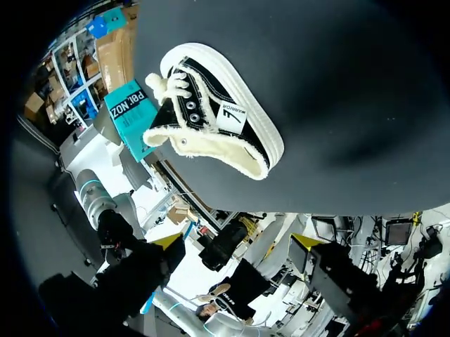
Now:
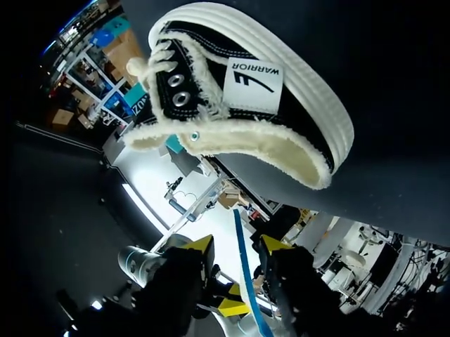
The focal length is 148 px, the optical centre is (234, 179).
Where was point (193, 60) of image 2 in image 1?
[201, 96]
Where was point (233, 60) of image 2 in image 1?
[223, 102]
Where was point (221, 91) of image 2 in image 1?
[215, 118]
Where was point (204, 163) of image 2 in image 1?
[157, 177]
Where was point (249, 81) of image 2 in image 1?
[230, 115]
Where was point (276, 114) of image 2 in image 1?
[240, 134]
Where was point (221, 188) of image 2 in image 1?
[170, 203]
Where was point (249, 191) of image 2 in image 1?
[199, 206]
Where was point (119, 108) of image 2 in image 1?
[83, 108]
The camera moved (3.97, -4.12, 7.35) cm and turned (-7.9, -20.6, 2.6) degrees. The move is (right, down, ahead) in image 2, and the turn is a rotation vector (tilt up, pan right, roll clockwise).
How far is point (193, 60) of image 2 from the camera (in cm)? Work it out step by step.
Same point in image 1: (201, 96)
Lens distortion: too large to triangulate
Estimated depth ≈ 7.6 cm
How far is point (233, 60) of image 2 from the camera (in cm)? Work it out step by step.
Same point in image 1: (223, 102)
Lens distortion: too large to triangulate
Estimated depth ≈ 7.2 cm
